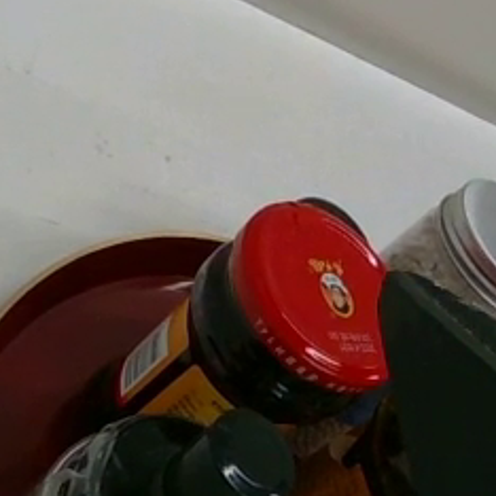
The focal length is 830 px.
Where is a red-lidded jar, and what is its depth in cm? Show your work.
Pixel: (276, 335)
Edge pixels: (193, 283), (337, 410)
Span in the image = sqrt((337 - 193)**2 + (410 - 283)**2) = 192 px
Actual span ~ 6.0 cm
Depth = focal length * actual span / span in the image = 830 * 6.0 / 192 = 25.9 cm
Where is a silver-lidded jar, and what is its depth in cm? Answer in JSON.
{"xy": [480, 244], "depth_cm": 29.5}
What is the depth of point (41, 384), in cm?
34.2
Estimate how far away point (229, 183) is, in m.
0.493
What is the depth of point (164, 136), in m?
0.486
